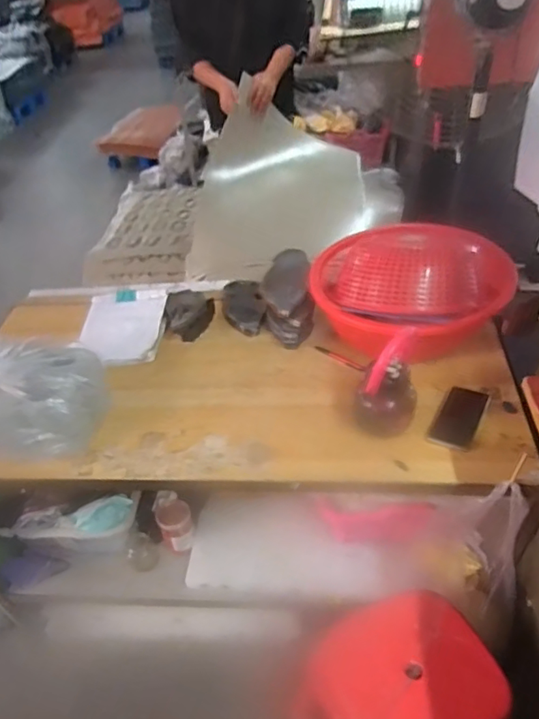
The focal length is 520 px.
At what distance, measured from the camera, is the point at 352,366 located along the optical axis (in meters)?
1.18

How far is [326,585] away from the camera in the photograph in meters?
1.20

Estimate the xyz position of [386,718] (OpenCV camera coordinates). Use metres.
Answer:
(0.199, 0.602, 0.761)

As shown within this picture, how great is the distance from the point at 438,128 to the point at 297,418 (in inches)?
71.30

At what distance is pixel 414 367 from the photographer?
3.643 ft

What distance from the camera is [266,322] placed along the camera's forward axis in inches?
52.14

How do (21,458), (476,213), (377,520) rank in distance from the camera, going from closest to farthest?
(21,458) → (377,520) → (476,213)

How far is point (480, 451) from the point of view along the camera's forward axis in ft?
3.06

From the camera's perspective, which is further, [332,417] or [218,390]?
[218,390]

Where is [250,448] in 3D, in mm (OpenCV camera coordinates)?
(-38, 182, 1021)

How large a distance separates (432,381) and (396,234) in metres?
0.32

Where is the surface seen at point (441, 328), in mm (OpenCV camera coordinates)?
(334, -46, 1063)

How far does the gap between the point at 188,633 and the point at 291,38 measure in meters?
2.22

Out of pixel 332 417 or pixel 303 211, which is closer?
pixel 332 417

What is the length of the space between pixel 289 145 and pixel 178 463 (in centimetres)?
179.9

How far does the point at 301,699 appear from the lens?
3.724ft

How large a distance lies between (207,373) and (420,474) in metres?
0.54

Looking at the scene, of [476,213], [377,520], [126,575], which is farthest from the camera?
[476,213]

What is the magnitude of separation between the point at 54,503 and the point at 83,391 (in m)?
0.42

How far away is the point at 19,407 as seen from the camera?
39.05 inches

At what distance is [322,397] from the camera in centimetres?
111.6

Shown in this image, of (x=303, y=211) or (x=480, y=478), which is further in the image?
(x=303, y=211)

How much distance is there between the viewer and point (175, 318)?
128.6 cm
